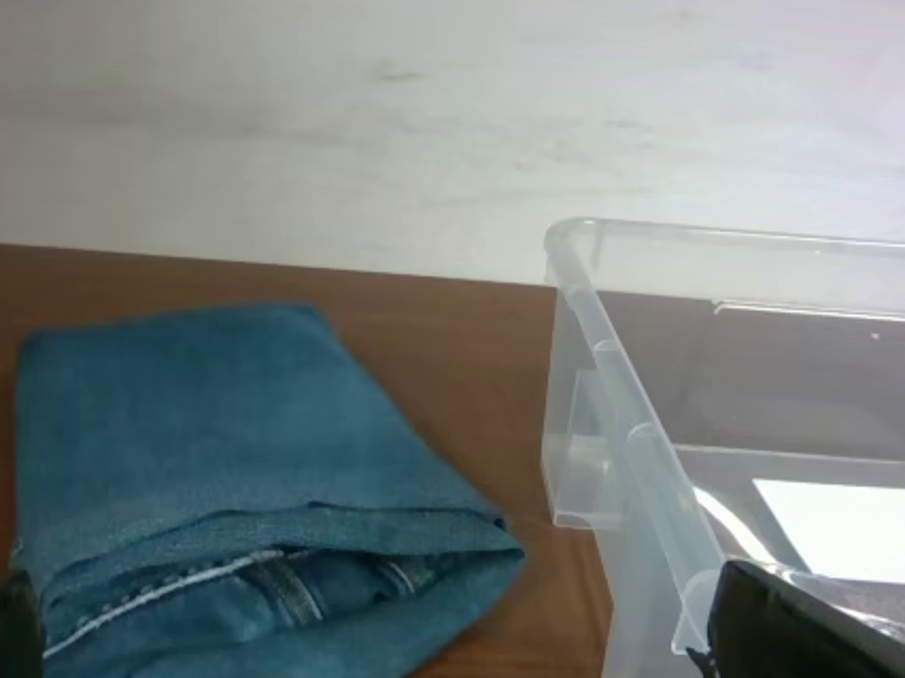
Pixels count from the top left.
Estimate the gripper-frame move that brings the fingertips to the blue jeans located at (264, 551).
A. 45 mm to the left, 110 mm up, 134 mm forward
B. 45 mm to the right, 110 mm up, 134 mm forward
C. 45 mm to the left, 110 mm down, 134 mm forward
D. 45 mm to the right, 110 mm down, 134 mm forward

C.

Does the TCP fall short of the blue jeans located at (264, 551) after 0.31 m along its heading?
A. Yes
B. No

B.

